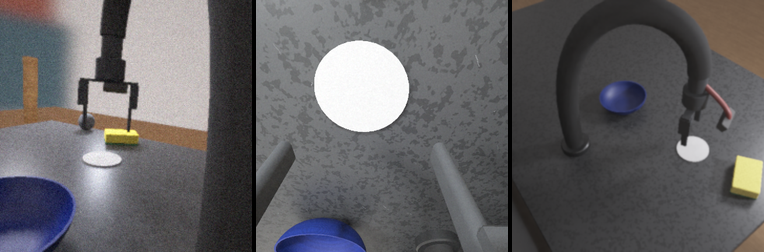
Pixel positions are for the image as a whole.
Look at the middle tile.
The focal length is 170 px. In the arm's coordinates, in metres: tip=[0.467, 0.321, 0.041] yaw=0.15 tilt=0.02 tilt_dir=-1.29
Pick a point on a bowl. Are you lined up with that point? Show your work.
Bowl: at (322, 246)
Where the gripper would land: (367, 104)
Gap right in the image ≈ -0.106 m
Gap up in the image ≈ -0.331 m
Image right, in the arm's axes = (cos(yaw), sin(yaw)) = (cos(0.15), sin(0.15)) = (0.989, 0.149)
Image up, in the arm's axes = (-sin(yaw), cos(yaw)) = (-0.149, 0.989)
Move = gap right × image right + gap up × image up = -0.106 × (0.989, 0.149) + (-0.331) × (-0.149, 0.989) = (-0.056, -0.343) m
New position = tip + move = (0.467, 0.321) + (-0.056, -0.343) = (0.411, -0.022) m
Length of the move = √((-0.056)² + (-0.343)²) = 0.348 m
Lined up (within 0.02 m)? 0.348 ≥ 0.02, so no
